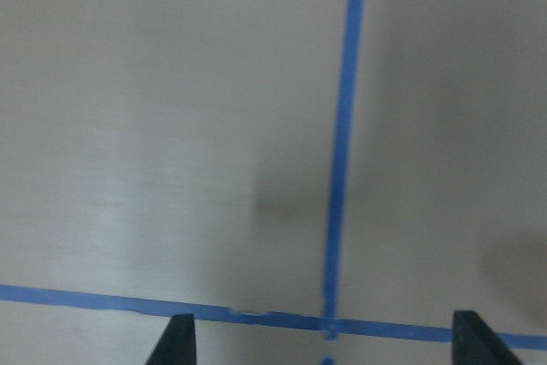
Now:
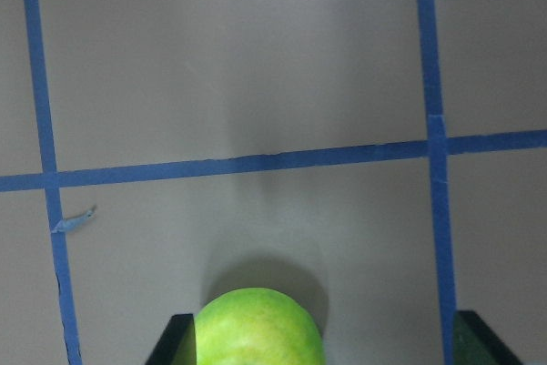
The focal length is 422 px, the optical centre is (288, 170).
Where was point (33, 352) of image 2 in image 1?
out of view
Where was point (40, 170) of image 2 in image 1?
out of view
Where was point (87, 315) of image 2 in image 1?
out of view
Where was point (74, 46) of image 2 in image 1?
out of view
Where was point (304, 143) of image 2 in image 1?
out of view
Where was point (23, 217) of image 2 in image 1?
out of view
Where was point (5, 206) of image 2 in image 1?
out of view
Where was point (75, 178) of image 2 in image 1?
out of view
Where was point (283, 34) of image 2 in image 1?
out of view
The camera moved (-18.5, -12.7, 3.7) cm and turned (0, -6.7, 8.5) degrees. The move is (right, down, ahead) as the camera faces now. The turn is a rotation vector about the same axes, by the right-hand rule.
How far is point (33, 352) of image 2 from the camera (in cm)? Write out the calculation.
Match in image 1: out of view, so can't triangulate
Estimated depth ≈ 27.7 cm
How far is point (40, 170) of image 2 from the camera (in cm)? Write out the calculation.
Match in image 1: out of view, so can't triangulate
Estimated depth ≈ 26.5 cm
